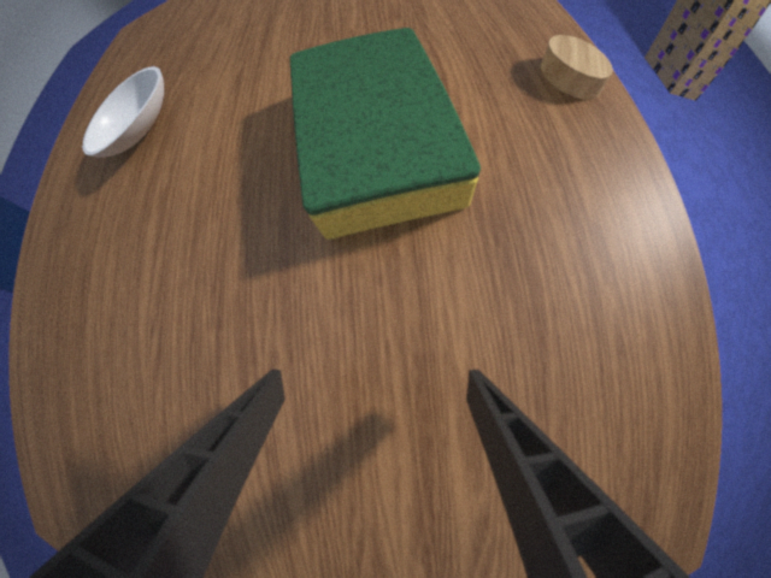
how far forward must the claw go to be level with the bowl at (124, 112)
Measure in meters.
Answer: 0.123 meters
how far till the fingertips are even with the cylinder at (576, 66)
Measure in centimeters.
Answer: 7.2 centimeters
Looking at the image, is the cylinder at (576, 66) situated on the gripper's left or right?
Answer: right
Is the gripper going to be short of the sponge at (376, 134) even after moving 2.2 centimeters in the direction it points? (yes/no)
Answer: yes
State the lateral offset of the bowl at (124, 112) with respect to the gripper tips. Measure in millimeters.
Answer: 227 millimeters to the left
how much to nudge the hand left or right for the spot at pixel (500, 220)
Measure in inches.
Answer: 2.3 inches to the right
